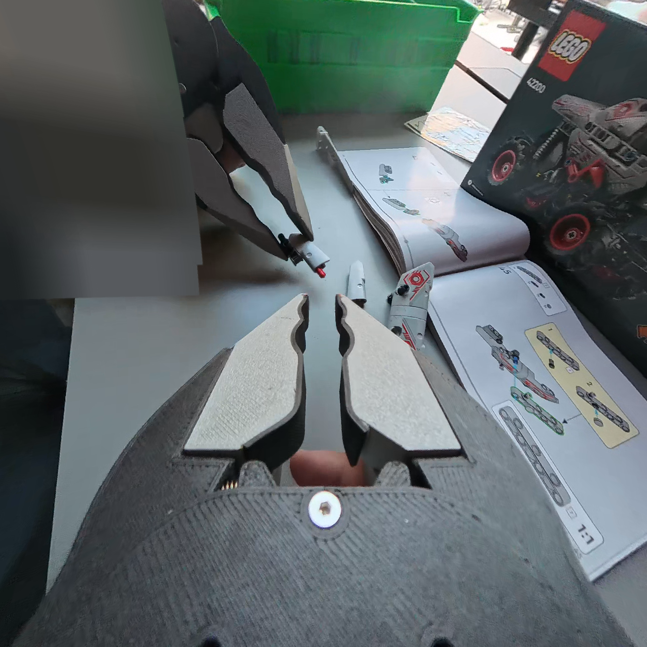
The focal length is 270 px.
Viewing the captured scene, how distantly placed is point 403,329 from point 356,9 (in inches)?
12.94

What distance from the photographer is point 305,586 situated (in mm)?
41

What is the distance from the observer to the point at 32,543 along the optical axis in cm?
15.2

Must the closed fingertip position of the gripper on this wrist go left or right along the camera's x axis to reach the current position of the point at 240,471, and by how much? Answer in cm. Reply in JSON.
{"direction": "left", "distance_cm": 1.8}

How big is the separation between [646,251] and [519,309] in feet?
0.262

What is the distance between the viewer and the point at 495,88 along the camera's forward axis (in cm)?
46.8

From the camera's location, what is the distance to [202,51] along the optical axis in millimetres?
156

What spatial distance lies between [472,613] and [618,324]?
0.270 metres

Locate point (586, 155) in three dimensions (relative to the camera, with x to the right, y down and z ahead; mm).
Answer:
(191, -122, 197)

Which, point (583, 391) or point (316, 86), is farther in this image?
point (316, 86)

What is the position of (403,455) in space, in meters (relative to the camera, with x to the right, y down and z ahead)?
(0.019, 0.031, 0.064)

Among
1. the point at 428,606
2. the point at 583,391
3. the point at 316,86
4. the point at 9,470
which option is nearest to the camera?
the point at 428,606

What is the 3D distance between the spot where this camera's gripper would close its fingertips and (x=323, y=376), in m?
0.055

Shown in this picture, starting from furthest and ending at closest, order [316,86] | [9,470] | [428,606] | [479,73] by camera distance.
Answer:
1. [479,73]
2. [316,86]
3. [9,470]
4. [428,606]

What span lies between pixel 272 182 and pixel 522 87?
0.224 metres

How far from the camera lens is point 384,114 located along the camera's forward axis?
37.5 cm

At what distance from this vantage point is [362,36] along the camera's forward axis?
292 mm

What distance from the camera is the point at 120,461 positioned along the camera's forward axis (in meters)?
0.061

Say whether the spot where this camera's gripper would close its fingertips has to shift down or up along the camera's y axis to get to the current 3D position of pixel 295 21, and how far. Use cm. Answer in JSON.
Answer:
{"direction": "up", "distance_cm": 28.4}

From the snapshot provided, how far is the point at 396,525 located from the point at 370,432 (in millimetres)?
22

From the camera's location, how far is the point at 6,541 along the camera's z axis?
5.81 inches

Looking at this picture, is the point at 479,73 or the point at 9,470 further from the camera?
the point at 479,73

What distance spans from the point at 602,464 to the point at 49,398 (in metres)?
0.361

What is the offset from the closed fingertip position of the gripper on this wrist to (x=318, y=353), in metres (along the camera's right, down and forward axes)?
(-0.003, 0.035, 0.032)

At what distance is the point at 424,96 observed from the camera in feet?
1.209

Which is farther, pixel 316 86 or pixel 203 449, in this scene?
pixel 316 86

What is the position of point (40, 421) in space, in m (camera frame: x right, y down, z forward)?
(-0.186, 0.064, 0.178)
